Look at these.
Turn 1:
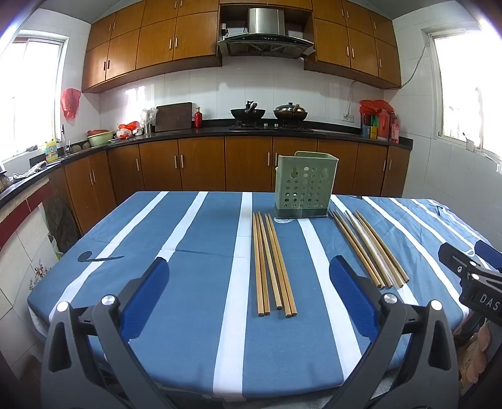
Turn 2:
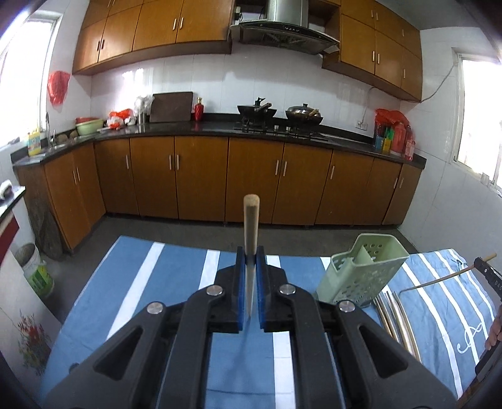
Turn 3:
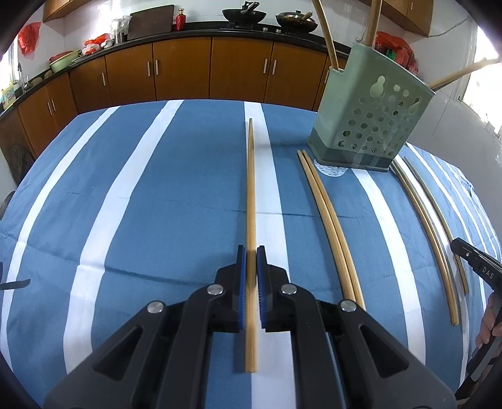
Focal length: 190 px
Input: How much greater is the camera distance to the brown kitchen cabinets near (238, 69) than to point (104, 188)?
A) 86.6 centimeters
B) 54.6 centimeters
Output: A)
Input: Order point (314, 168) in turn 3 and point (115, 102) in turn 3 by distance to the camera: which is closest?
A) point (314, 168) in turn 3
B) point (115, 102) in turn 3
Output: A)
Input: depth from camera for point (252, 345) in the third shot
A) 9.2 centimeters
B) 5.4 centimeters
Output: A)
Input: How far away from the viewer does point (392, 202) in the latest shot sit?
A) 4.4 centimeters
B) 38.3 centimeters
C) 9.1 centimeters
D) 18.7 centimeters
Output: D)
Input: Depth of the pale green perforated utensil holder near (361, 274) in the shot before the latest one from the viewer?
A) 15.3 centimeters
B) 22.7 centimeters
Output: B)
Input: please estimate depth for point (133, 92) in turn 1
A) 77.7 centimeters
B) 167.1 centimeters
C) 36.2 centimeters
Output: B)
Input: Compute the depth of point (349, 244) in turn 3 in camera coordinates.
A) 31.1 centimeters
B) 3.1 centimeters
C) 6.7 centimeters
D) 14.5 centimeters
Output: D)
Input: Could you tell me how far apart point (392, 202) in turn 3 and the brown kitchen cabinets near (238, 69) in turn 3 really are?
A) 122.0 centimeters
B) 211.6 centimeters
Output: A)
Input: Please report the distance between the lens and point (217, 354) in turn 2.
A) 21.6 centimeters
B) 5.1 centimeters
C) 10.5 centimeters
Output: A)
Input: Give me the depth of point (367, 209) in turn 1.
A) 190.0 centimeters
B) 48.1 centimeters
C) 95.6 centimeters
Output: B)
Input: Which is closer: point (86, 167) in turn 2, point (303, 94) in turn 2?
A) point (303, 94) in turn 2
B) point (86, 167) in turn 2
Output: B)
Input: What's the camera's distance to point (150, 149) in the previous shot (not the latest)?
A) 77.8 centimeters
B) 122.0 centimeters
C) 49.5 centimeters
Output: B)
